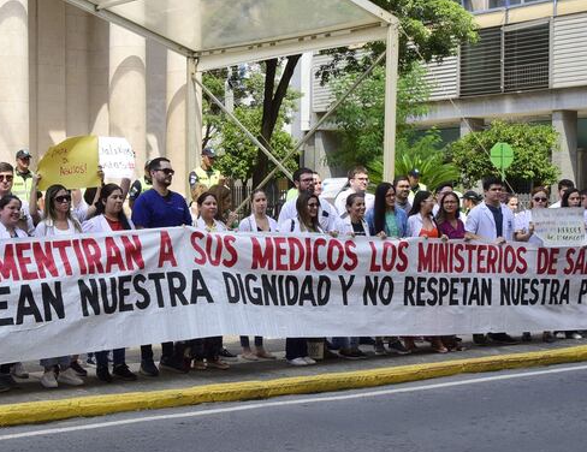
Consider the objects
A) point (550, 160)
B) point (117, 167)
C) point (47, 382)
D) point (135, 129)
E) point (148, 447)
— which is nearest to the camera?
point (148, 447)

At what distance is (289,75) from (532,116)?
59.1 feet

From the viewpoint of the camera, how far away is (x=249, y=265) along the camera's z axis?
1098cm

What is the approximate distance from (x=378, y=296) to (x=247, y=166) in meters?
29.1

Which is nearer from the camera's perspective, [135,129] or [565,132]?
[135,129]

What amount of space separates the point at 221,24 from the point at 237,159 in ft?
85.8

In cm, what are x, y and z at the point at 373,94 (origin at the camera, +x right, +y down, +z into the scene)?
(268, -441, 3905)

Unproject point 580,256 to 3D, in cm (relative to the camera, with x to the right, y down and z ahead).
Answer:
(336, 36, 1387)

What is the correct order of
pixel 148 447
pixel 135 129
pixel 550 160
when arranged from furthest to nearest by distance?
pixel 550 160
pixel 135 129
pixel 148 447

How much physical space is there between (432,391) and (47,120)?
16.7 m

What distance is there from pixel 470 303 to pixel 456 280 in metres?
0.34

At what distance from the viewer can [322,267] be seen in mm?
11502

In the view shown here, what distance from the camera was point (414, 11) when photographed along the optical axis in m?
24.9

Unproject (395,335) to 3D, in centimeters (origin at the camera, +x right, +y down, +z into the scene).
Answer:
(104, 112, 1206)

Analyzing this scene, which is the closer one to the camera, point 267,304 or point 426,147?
point 267,304

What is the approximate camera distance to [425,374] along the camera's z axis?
11082 mm

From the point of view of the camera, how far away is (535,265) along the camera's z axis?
13.4 metres

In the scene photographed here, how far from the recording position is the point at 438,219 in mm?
13076

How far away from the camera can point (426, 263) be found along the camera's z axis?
1232cm

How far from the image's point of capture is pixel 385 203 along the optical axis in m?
12.5

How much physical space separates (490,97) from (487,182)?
97.8ft

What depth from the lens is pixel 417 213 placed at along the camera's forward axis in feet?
42.2
